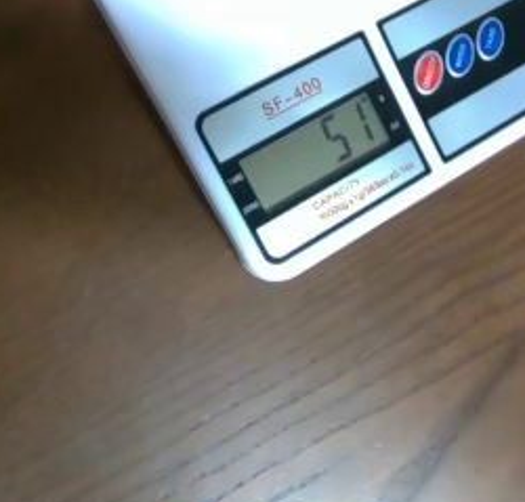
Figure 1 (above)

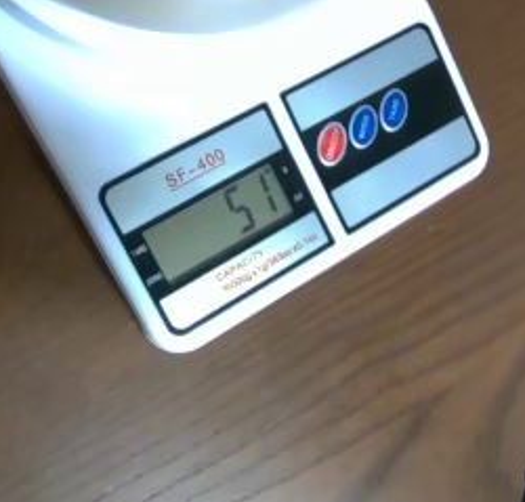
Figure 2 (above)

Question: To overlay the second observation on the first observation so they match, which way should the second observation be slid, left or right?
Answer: Right

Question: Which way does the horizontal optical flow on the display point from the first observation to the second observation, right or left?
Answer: Left

